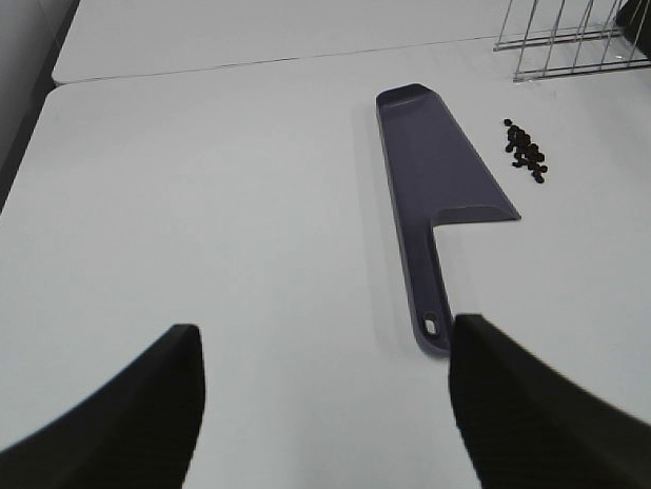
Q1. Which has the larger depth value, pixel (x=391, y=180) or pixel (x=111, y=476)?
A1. pixel (x=391, y=180)

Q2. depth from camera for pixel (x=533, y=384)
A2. about 3.5 inches

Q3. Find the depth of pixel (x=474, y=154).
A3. about 21.7 inches

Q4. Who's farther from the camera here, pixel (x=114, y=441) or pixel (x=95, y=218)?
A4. pixel (x=95, y=218)

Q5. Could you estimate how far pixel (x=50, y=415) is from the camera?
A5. about 15.6 inches

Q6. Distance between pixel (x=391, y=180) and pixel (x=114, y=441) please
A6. about 18.7 inches

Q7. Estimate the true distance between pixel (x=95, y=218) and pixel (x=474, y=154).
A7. about 15.6 inches

